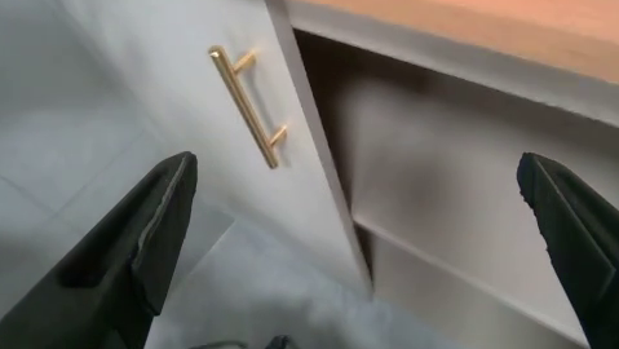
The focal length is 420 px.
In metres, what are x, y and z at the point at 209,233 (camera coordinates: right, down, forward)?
(-0.232, 0.138, 1.007)

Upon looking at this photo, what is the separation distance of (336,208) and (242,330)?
1.762 feet

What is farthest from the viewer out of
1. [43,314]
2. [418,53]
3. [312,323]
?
[312,323]

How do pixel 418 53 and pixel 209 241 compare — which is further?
pixel 209 241

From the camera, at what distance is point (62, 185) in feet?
2.264

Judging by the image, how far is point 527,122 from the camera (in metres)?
0.560

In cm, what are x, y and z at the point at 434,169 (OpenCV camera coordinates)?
(16.6, -0.6, 55.2)

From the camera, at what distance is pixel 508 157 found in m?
0.539

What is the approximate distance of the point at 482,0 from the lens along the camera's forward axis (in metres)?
0.168

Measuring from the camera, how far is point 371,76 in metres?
0.660

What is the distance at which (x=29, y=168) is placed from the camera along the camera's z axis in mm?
639

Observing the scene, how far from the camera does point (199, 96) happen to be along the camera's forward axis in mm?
464

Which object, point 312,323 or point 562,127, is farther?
point 312,323

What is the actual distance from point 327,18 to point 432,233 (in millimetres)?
329

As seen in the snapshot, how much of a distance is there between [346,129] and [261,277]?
1.590ft

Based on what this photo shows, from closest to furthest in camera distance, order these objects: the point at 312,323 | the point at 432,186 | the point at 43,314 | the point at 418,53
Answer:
the point at 43,314, the point at 418,53, the point at 432,186, the point at 312,323

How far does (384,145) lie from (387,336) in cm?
43.5

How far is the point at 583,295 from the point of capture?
0.090 metres

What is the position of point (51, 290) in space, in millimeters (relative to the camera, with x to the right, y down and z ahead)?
(-44, 20, 74)

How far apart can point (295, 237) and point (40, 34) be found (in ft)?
1.551

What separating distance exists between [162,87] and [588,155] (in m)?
0.534

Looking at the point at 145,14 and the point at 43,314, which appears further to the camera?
the point at 145,14

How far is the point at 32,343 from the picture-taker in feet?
0.212
